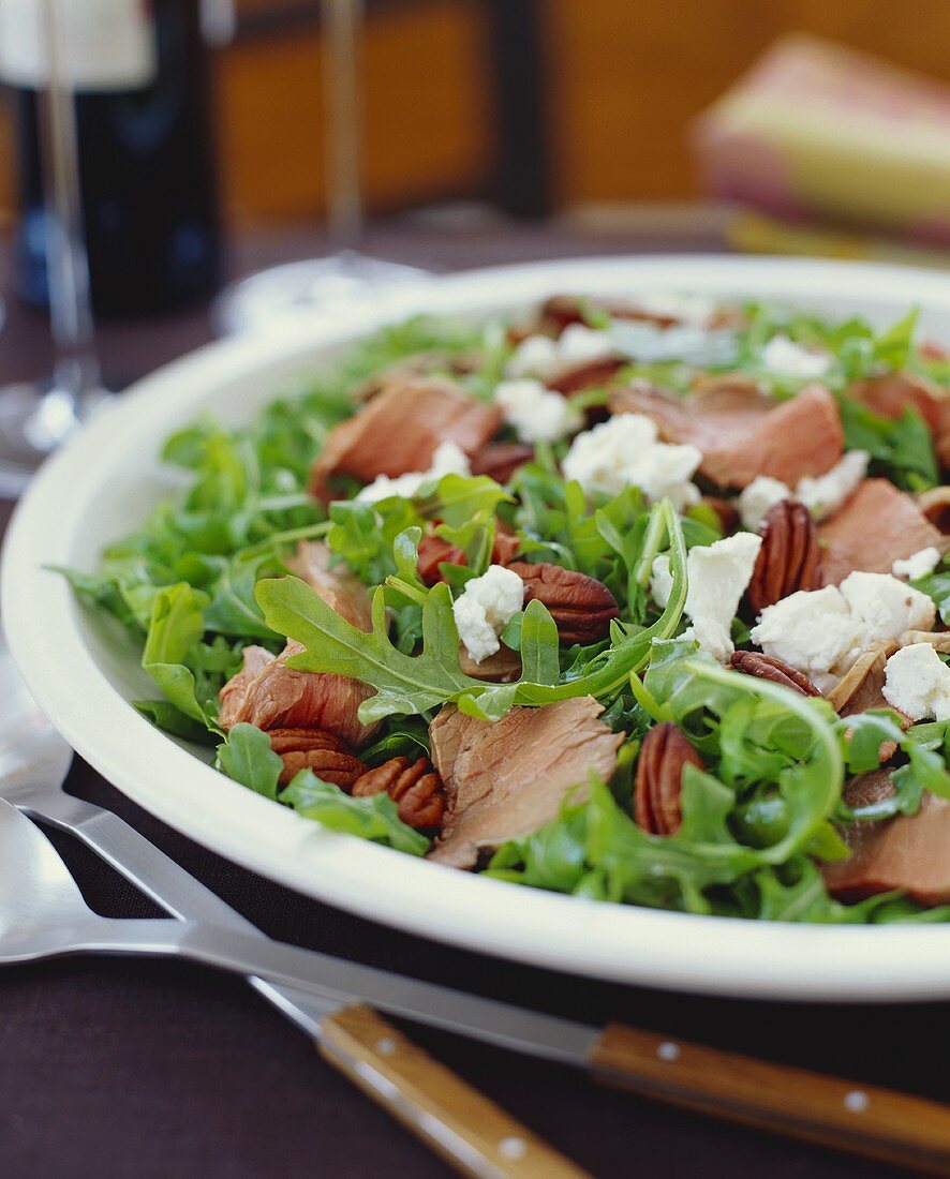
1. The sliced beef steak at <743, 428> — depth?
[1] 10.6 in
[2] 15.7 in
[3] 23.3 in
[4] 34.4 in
3
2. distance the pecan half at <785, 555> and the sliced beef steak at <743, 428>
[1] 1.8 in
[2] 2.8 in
2
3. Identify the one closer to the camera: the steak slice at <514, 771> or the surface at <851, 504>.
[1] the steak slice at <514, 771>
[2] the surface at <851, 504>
1
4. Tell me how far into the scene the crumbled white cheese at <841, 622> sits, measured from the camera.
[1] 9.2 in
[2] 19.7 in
2
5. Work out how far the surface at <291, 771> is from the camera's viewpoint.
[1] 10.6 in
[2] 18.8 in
2
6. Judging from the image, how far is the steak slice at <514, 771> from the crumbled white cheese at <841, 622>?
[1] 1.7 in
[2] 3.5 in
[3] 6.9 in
2
